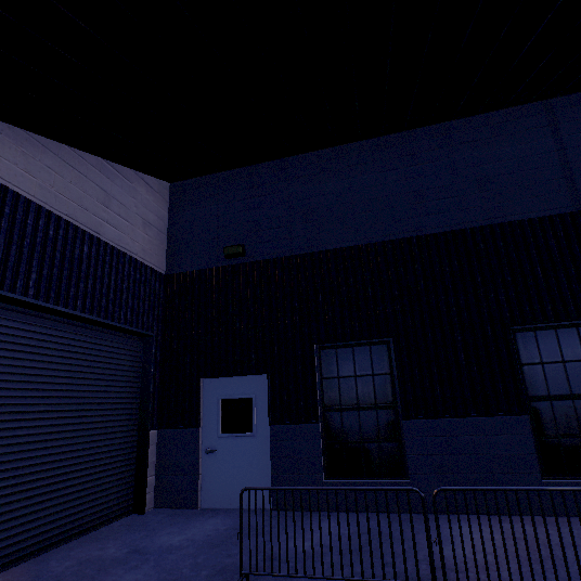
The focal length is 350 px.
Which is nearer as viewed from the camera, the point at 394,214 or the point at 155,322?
the point at 394,214

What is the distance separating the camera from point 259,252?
25.7 feet

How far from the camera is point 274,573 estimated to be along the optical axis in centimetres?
342

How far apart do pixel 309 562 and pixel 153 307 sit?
18.8ft

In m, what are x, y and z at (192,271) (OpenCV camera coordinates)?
(-2.28, -0.42, 8.17)

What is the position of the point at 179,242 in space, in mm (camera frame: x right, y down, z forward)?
(-2679, -1144, 8514)

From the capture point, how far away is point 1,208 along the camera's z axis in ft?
16.0

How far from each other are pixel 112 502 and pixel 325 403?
4.24 meters

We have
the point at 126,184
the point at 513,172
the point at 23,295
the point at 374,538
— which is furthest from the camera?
the point at 126,184

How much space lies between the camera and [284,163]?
27.5 feet

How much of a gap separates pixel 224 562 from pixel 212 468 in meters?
2.69

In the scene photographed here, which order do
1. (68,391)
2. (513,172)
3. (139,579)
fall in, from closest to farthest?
(139,579), (68,391), (513,172)

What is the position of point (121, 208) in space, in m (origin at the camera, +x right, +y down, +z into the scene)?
(-3.43, -1.65, 7.23)

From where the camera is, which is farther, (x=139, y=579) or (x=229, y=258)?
(x=229, y=258)

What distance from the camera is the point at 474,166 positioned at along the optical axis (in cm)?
710

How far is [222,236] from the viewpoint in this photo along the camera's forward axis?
8.23 metres

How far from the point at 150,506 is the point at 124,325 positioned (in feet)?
11.9

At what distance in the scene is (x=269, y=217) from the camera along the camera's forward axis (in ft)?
26.4

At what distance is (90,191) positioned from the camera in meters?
6.49

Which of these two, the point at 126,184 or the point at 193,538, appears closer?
the point at 193,538

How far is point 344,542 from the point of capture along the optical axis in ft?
15.0

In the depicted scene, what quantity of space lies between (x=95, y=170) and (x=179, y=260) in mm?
2466

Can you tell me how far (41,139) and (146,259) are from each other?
110 inches
